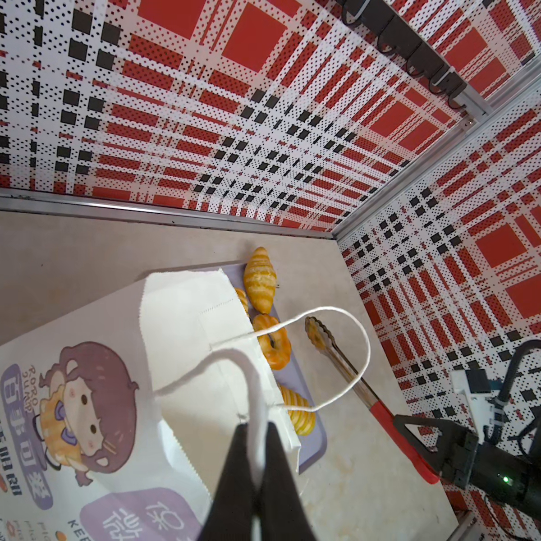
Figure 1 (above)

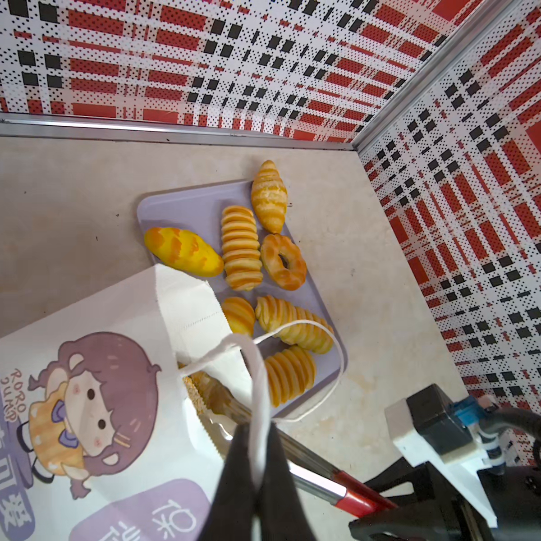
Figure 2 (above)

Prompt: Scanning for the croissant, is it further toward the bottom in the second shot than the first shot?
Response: No

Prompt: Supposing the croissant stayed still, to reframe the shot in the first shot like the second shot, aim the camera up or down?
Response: Down

